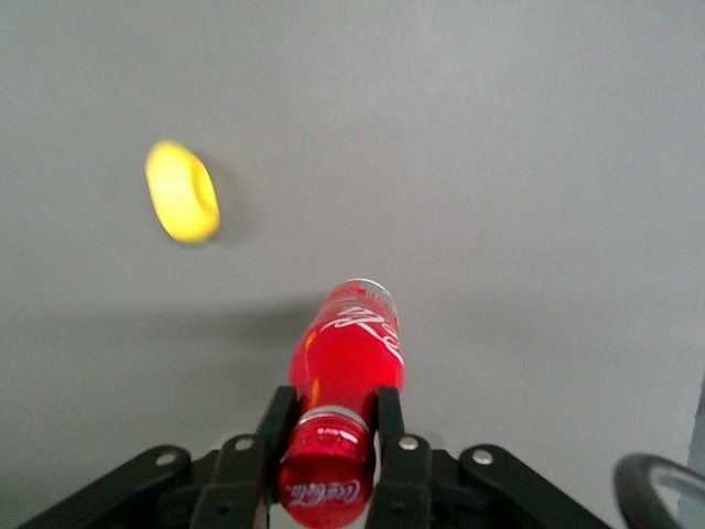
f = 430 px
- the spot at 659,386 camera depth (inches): 19.5
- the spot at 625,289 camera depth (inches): 18.3
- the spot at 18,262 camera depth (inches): 15.6
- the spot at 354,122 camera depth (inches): 15.9
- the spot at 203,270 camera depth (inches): 16.4
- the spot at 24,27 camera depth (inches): 14.2
